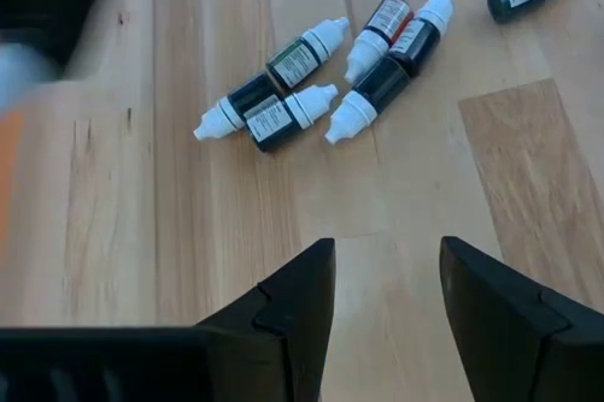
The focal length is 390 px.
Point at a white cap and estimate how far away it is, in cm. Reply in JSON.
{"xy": [353, 117], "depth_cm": 18.4}
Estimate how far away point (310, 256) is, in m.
0.09
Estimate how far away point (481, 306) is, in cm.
7.9
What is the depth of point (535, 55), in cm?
19.1
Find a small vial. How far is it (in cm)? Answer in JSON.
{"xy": [393, 15], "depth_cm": 19.2}
